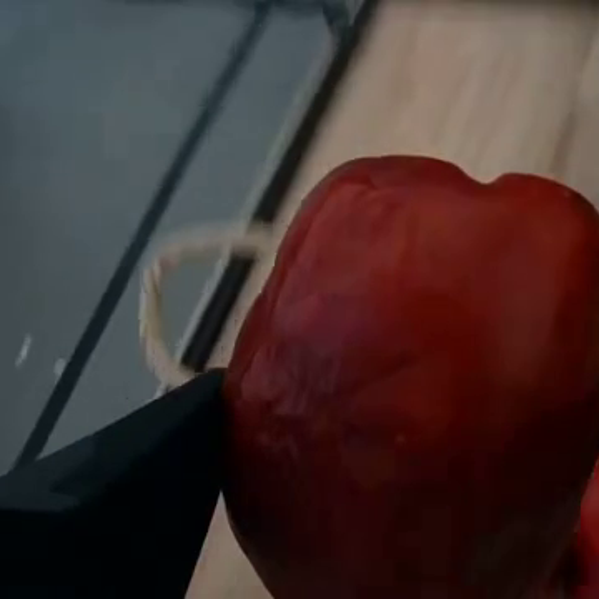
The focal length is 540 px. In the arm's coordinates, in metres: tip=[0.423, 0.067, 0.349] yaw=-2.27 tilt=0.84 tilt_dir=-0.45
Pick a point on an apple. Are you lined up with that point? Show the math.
Apple: pixel (416, 375)
Spot straight below the gripper: (422, 398)
Gap right in the image: about 0.006 m
Gap up in the image: about -0.007 m (measured parallel to the ground, though from here the point appears above the landing spot)
Image right, in the arm's axes = (cos(yaw), sin(yaw)) = (cos(-2.27), sin(-2.27)) = (-0.644, -0.765)
Image up, in the arm's axes = (-sin(yaw), cos(yaw)) = (0.765, -0.644)
Move = gap right * image right + gap up * image up = 0.006 * (-0.644, -0.765) + (-0.007) * (0.765, -0.644) = (-0.009, 0.000) m
Target = tip + move = (0.423, 0.067) + (-0.009, 0.000) = (0.414, 0.067) m
Distance to move = sqrt((-0.009)^2 + 0.000^2) = 0.009 m
Lined up (within 0.02 m)? 0.009 < 0.02, so yes
